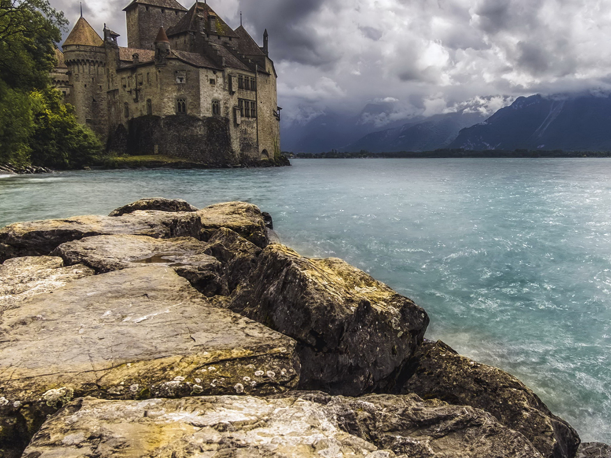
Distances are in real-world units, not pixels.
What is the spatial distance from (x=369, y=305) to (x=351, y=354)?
0.57 metres

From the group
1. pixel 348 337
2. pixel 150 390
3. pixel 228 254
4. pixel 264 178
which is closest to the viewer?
pixel 150 390

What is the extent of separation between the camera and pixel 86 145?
2641 inches

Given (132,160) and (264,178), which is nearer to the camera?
(264,178)

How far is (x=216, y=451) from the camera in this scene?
10.0 feet

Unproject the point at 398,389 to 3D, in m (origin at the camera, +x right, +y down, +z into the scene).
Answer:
(1.08, 1.82, 5.59)

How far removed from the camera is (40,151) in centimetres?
6132

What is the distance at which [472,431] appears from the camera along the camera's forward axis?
417 cm

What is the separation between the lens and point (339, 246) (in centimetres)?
1772

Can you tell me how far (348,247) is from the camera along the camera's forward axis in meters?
17.6

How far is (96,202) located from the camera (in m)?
27.6

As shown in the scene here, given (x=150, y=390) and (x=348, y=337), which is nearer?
(x=150, y=390)

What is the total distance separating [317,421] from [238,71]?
7930cm

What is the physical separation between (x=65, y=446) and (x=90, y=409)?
0.41 meters

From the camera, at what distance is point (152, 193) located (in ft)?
111

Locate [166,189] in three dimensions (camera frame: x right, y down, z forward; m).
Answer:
(-10.23, -3.07, 38.49)

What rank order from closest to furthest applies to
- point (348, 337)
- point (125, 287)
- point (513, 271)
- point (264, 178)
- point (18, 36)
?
point (348, 337), point (125, 287), point (513, 271), point (18, 36), point (264, 178)

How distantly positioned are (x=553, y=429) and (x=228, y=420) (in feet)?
11.3

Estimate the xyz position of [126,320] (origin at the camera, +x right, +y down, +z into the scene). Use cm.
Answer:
(-176, 91, 529)

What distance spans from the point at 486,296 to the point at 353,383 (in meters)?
7.79

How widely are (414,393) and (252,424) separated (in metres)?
2.43

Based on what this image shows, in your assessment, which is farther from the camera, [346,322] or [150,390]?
[346,322]

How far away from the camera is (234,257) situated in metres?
7.51
